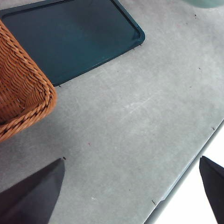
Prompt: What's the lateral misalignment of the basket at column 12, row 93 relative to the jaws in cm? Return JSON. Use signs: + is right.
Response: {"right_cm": -17.7}

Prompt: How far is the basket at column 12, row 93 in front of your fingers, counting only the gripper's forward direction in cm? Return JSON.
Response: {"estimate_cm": 19.7}

